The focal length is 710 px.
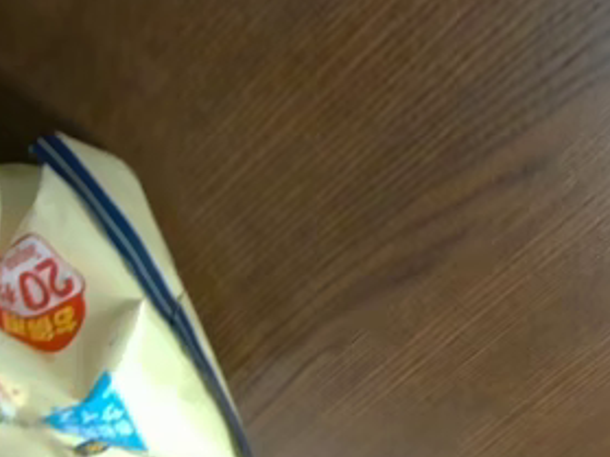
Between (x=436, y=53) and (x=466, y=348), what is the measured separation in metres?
0.109

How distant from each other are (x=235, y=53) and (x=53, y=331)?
95mm

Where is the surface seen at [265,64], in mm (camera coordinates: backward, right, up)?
(-221, -11, 49)

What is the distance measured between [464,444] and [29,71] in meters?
0.200

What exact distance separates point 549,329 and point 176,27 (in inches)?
6.37

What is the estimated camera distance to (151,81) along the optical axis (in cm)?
22.7

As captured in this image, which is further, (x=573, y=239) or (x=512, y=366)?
(x=512, y=366)

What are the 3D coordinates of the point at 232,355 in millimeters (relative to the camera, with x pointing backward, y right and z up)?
(-265, -24, -46)

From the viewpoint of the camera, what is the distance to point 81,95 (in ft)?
0.756

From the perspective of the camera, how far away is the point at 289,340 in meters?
0.261

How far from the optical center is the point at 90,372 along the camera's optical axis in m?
0.213

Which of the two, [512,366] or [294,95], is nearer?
[294,95]

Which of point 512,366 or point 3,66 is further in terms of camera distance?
point 512,366

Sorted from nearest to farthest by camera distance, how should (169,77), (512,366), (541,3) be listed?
1. (541,3)
2. (169,77)
3. (512,366)

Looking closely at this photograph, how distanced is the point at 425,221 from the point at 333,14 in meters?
0.073

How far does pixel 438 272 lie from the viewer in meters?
0.245

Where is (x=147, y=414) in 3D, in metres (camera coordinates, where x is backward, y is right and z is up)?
(-0.217, -0.044, -0.054)

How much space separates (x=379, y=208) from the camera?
0.779 ft

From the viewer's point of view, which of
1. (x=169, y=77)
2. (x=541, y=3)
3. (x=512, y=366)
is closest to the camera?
(x=541, y=3)

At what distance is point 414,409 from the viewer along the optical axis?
0.887 ft

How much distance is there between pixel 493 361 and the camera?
259 millimetres

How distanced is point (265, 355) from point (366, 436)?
0.053 m

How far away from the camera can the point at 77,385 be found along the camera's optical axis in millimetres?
213
